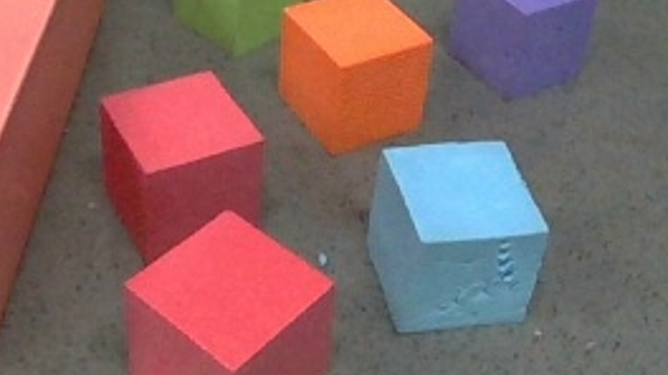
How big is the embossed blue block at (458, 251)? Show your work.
Actual size ≈ 8.4 cm
Edges: (453, 141), (462, 329)
Size in pixels = √((462 − 453)² + (329 − 141)²) = 188 px
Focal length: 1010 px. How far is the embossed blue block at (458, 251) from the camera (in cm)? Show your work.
Distance = focal length × actual size ÷ size in pixels = 1010 × 8.4 ÷ 188 = 45.1 cm
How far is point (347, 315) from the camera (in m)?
0.46
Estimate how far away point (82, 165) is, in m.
0.53
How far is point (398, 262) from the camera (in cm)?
44.9
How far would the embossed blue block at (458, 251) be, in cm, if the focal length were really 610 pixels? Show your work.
Distance = focal length × actual size ÷ size in pixels = 610 × 8.4 ÷ 188 = 27.3 cm
